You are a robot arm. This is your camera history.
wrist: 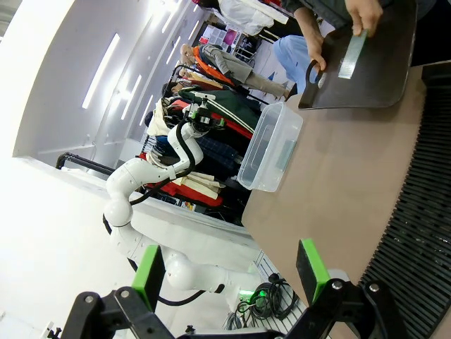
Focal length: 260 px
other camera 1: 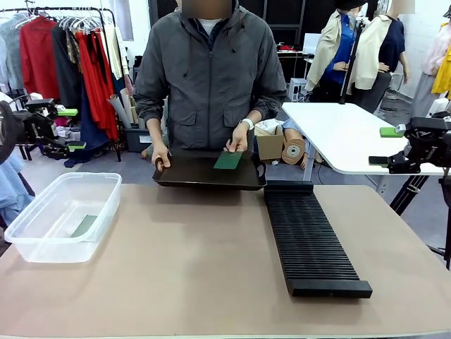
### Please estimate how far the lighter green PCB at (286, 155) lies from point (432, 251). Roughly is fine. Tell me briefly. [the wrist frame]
Roughly 23 inches in a straight line.

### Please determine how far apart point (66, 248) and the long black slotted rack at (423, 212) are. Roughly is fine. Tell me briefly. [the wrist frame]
Roughly 49 inches.

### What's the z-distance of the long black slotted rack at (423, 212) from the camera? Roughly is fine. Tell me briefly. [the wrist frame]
Estimated at 12 inches.

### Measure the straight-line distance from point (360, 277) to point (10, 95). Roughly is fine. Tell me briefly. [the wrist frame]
Straight line: 82 inches.

